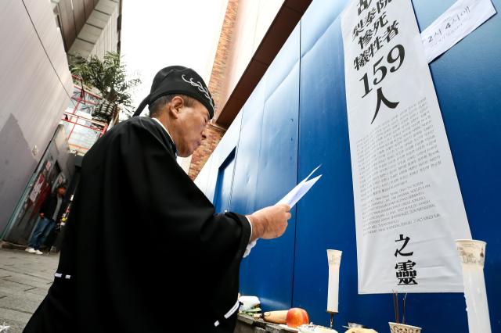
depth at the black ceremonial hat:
126.7 cm
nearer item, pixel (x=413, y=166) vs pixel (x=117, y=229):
pixel (x=117, y=229)
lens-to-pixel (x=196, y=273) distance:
90.3 cm
